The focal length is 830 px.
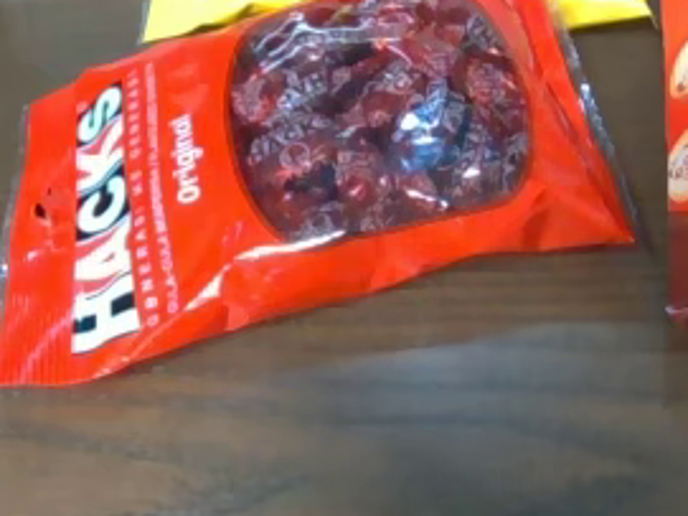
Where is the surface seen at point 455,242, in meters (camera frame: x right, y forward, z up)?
(0.027, 0.206, 0.004)

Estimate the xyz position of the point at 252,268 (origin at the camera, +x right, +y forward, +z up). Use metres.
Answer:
(-0.023, 0.203, -0.003)

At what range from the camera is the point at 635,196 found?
0.230 metres

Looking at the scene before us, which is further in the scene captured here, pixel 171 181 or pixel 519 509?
pixel 171 181

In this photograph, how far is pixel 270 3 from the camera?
0.255 m

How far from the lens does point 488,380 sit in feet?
0.681

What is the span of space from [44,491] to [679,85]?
19.4cm

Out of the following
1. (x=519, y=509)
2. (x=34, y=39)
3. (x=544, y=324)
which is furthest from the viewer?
(x=34, y=39)

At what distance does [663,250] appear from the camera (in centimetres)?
22.1

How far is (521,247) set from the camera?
0.214 metres

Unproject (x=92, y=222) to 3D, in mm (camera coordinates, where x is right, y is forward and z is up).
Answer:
(-69, 224, 10)

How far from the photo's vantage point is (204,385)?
216 mm

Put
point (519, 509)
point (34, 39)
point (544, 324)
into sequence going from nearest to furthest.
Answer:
point (519, 509), point (544, 324), point (34, 39)

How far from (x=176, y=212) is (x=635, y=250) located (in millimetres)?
121

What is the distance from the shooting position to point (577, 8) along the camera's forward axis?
0.799 feet

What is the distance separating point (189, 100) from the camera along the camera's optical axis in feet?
0.746

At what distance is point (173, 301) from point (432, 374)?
6.8cm

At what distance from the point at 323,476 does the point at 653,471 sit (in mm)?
77

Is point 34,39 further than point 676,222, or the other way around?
point 34,39

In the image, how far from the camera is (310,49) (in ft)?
0.736

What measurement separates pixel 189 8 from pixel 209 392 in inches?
5.03

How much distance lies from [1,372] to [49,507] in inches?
1.53

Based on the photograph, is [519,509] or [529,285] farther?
[529,285]
